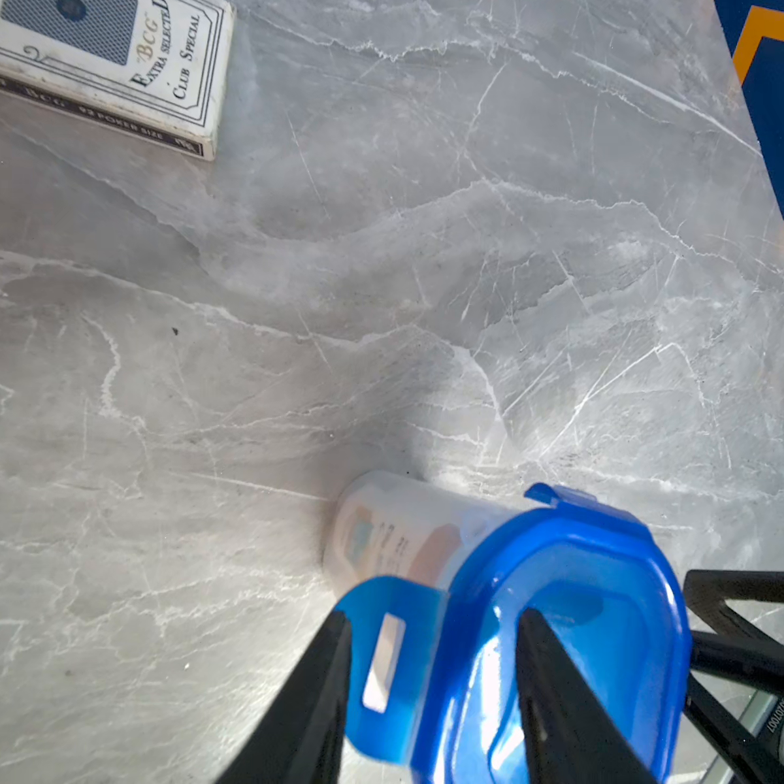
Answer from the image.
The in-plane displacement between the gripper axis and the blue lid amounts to 33 mm right and 4 mm up.
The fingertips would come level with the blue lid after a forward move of 16 mm.
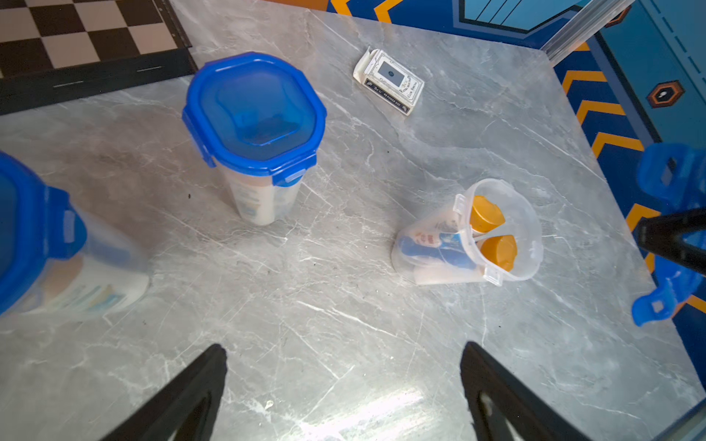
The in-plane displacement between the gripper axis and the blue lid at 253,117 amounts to 58 mm left and 70 mm up.
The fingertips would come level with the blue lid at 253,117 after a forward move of 105 mm.
